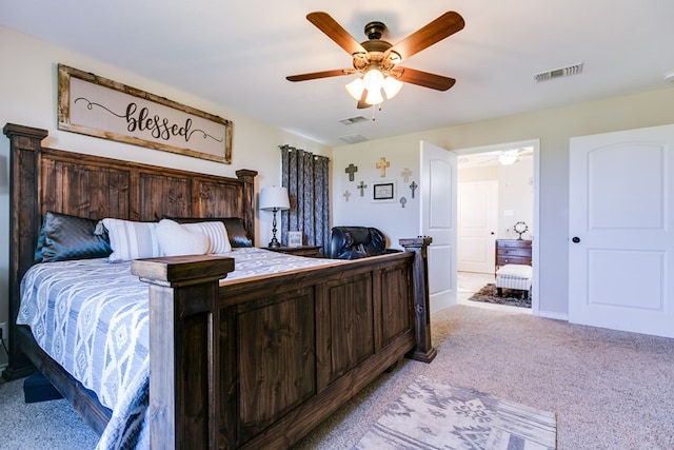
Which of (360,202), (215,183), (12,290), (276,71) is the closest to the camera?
(12,290)

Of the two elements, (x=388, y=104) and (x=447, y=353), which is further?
(x=388, y=104)

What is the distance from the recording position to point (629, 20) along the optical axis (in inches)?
79.4

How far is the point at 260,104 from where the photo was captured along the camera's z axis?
134 inches

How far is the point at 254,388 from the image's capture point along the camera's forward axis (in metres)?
1.18

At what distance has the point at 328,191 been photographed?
4.97m

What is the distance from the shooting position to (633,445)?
1450 mm

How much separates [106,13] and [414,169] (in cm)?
356

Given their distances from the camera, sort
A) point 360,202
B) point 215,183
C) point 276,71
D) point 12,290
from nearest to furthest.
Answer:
point 12,290 < point 276,71 < point 215,183 < point 360,202

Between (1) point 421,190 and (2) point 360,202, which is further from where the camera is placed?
(2) point 360,202

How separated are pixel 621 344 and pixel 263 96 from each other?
392 cm

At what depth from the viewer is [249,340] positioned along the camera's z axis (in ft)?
3.82

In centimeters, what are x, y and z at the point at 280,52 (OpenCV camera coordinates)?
(-42, -129, 238)

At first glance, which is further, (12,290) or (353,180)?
(353,180)

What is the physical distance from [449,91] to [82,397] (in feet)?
11.1

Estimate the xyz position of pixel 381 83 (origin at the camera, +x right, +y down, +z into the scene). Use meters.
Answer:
(0.29, -0.92, 2.07)

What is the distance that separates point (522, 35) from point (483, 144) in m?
1.88

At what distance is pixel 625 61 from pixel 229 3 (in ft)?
9.76

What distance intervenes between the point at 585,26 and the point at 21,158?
3787 mm

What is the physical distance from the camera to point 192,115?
317cm

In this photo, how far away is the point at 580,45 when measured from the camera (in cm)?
229

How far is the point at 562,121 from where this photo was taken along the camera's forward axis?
11.4 feet

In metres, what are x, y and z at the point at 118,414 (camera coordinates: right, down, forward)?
(-0.61, 0.53, 0.89)
